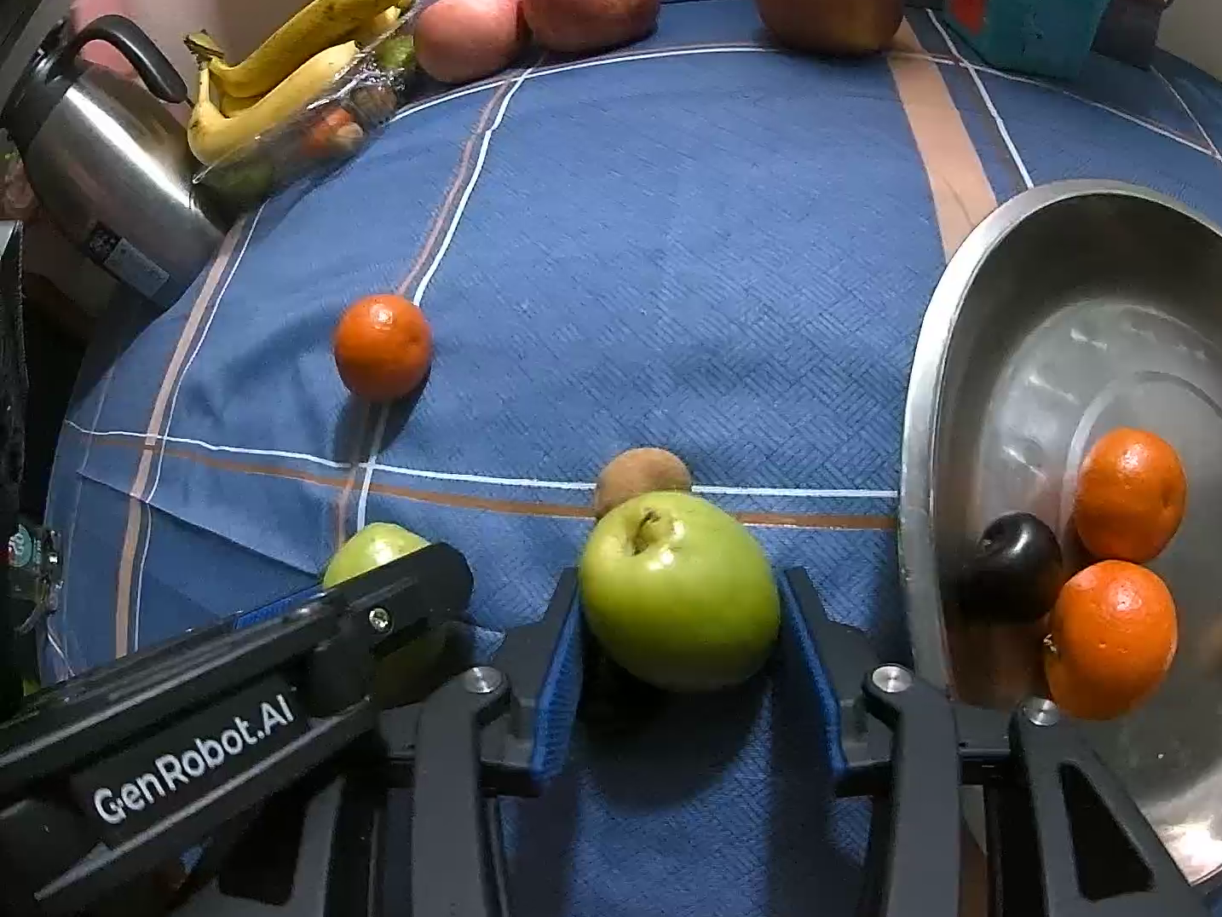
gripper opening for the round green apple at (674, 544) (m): 0.04
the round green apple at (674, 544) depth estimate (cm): 10
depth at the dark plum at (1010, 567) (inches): 4
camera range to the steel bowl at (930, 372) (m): 0.11
